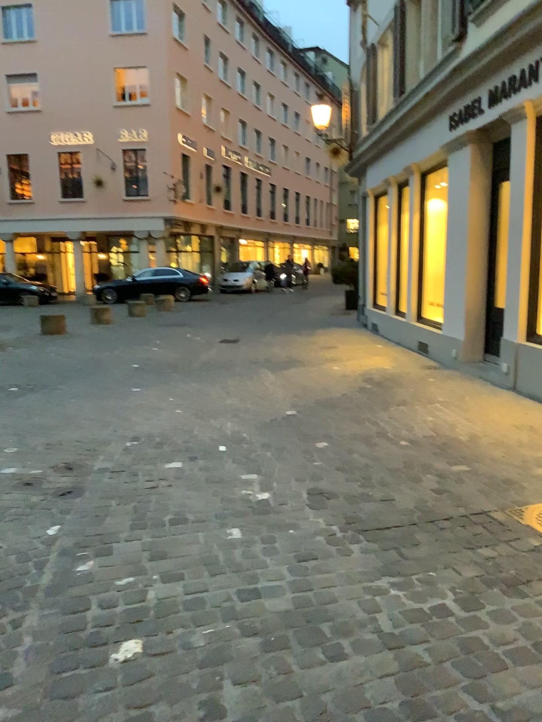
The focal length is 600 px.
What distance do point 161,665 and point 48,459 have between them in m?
2.45

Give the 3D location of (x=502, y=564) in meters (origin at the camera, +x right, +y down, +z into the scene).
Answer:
(0.98, 0.89, 2.52)

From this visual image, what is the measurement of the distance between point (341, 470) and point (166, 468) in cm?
114

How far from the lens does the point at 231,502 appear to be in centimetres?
333

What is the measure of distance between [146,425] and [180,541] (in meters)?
2.17

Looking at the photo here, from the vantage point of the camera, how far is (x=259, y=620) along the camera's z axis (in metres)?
2.19

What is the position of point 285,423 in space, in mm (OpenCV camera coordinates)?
(126, 578, 4926)

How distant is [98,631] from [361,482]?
1.83m

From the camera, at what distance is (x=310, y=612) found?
7.32ft

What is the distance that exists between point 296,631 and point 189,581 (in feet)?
1.84

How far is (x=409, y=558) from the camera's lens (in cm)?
261

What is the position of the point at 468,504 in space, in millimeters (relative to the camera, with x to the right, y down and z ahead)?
(1045, 799, 3141)

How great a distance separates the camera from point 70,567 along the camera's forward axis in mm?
2631

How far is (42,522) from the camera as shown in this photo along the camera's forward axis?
311 cm

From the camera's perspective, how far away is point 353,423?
481 cm

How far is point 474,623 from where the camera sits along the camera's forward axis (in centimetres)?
212

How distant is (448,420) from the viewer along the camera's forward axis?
4.75 metres
